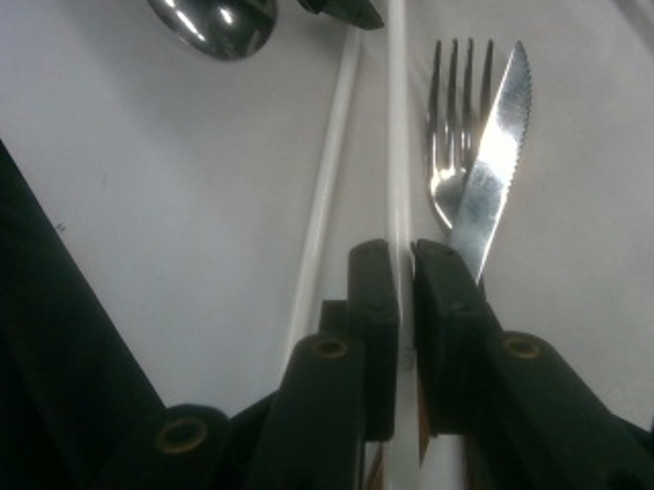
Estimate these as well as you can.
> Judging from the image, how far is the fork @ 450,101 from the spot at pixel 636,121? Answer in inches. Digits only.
2.8
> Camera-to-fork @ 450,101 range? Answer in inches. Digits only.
6.3
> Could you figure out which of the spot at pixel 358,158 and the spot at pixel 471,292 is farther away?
spot at pixel 358,158
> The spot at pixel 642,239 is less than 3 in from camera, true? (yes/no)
No
